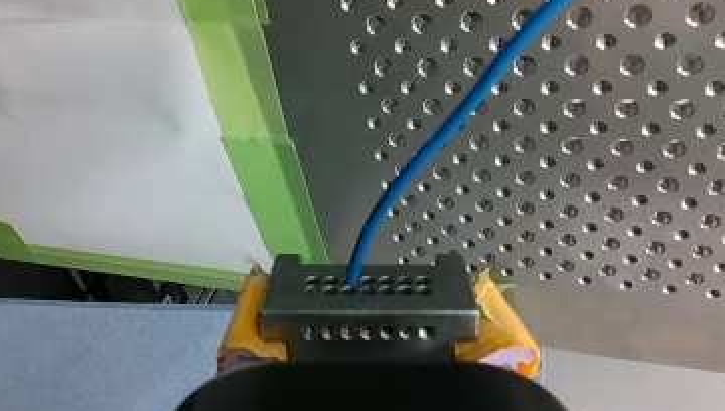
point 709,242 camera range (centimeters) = 29
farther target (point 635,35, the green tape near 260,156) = green tape near 260,156
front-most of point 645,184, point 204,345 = point 645,184
